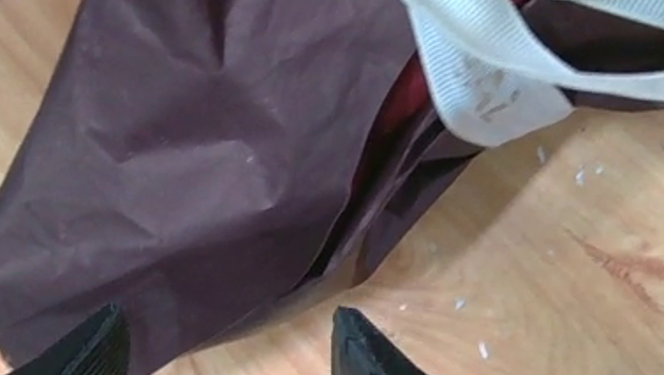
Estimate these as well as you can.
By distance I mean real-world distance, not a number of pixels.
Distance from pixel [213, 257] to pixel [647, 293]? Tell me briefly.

Roughly 0.11m.

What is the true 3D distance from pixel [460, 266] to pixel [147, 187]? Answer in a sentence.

My estimate is 0.09m.

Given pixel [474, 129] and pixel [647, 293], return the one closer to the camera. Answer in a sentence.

Pretty sure it's pixel [474, 129].

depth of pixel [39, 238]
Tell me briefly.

Estimated at 0.23m.

